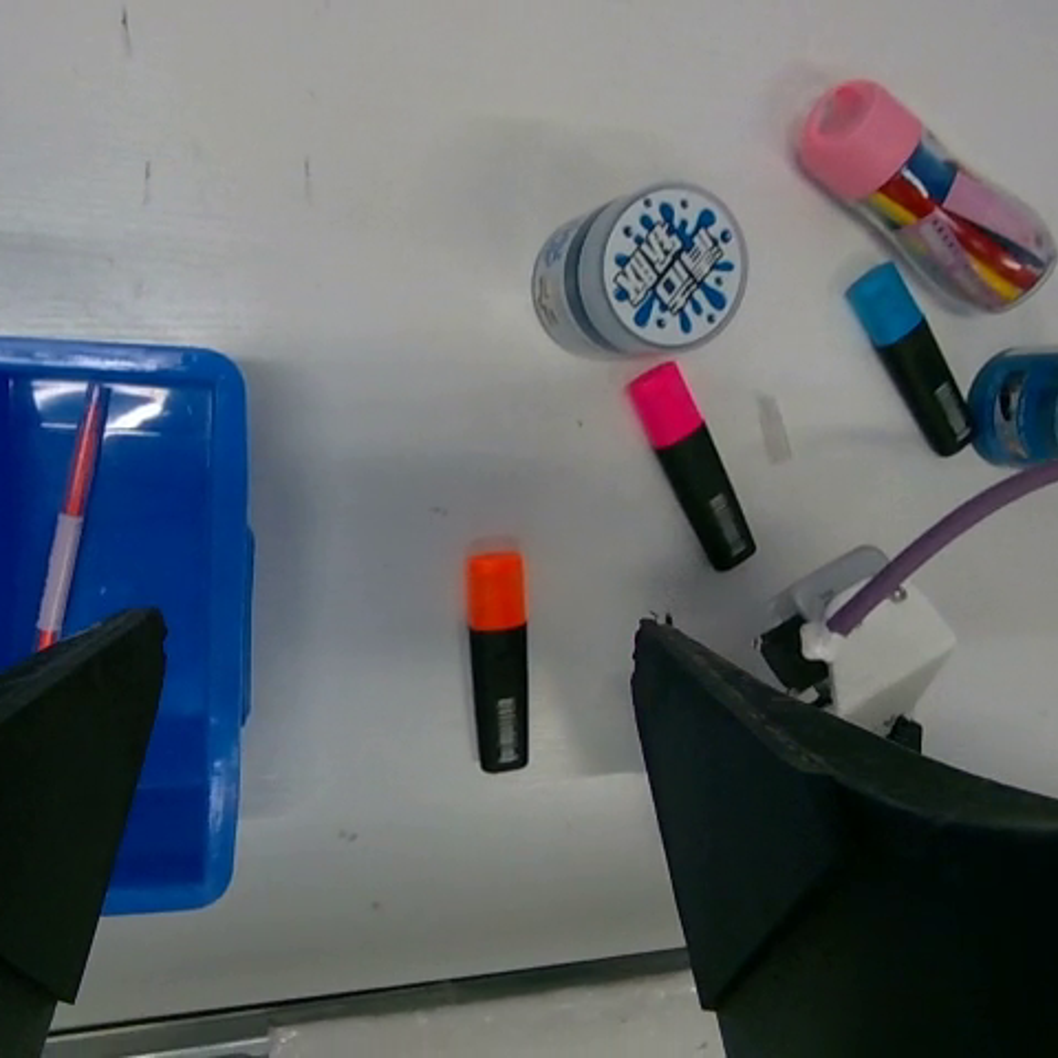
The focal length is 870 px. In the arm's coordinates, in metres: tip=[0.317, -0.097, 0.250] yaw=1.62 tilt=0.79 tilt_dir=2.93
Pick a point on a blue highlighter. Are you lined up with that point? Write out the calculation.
Blue highlighter: at (904, 386)
Going straight down, the gripper lands at: (281, 511)
Gap right in the image ≈ 0.308 m
Gap up in the image ≈ 0.059 m
Image right, in the arm's axes = (cos(yaw), sin(yaw)) = (cos(1.62), sin(1.62)) = (-0.049, 0.999)
Image up, in the arm's axes = (-sin(yaw), cos(yaw)) = (-0.999, -0.049)
Move = gap right * image right + gap up * image up = 0.308 * (-0.049, 0.999) + 0.059 * (-0.999, -0.049) = (-0.074, 0.305) m
New position = tip + move = (0.317, -0.097) + (-0.074, 0.305) = (0.243, 0.208) m
Distance to move = sqrt((-0.074)^2 + 0.305^2) = 0.314 m
Lined up (within 0.02 m)? 0.314 >= 0.02, so no
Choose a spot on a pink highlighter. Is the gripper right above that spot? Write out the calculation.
Pink highlighter: at (686, 461)
Going straight down, the gripper lands at: (281, 511)
Gap right in the image ≈ 0.185 m
Gap up in the image ≈ 0.022 m
Image right, in the arm's axes = (cos(yaw), sin(yaw)) = (cos(1.62), sin(1.62)) = (-0.049, 0.999)
Image up, in the arm's axes = (-sin(yaw), cos(yaw)) = (-0.999, -0.049)
Move = gap right * image right + gap up * image up = 0.185 * (-0.049, 0.999) + 0.022 * (-0.999, -0.049) = (-0.031, 0.184) m
New position = tip + move = (0.317, -0.097) + (-0.031, 0.184) = (0.286, 0.087) m
Distance to move = sqrt((-0.031)^2 + 0.184^2) = 0.187 m
Lined up (within 0.02 m)? 0.187 >= 0.02, so no
